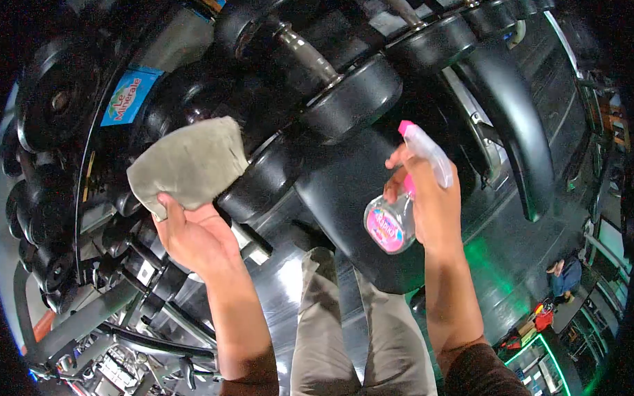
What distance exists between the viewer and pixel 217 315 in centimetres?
23.0

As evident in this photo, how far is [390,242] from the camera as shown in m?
0.290

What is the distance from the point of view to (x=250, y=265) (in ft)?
3.495

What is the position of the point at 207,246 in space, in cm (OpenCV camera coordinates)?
(-12.3, 5.3, 21.2)

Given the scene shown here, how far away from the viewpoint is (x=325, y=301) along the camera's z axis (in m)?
0.680

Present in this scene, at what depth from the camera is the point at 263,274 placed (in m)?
1.118

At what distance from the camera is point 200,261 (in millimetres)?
207

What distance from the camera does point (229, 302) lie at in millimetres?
231

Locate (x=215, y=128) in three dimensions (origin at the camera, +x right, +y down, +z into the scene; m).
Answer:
(-0.130, -0.092, 0.242)

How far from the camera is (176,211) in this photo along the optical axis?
0.216m

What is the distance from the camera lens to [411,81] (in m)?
0.647

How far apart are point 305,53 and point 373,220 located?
28.3 cm

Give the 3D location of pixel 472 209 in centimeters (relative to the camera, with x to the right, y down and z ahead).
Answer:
(84.0, 4.7, 91.9)
